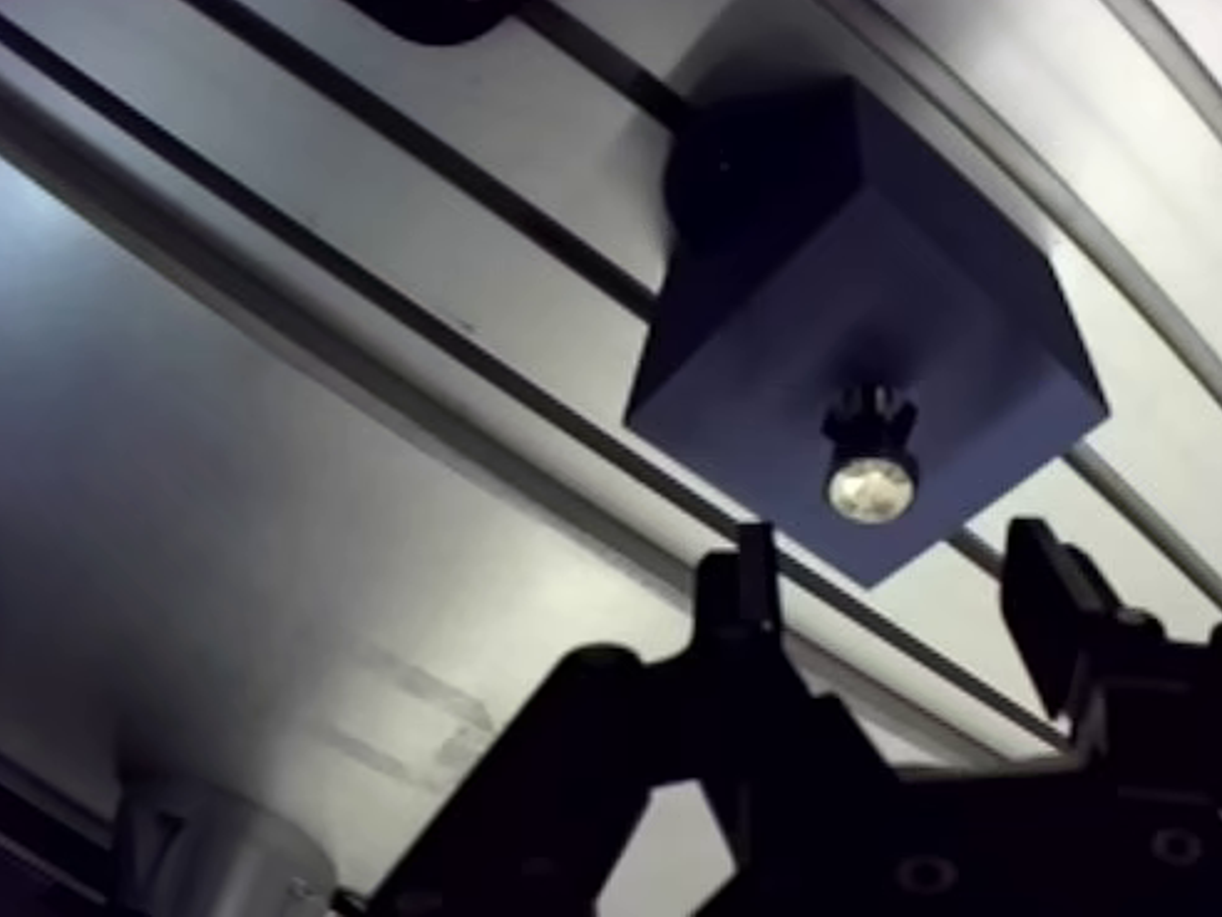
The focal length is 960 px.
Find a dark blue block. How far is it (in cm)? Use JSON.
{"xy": [855, 279], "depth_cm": 17.6}
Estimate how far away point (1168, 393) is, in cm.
26.7
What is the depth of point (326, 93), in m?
0.230
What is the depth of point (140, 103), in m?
0.229
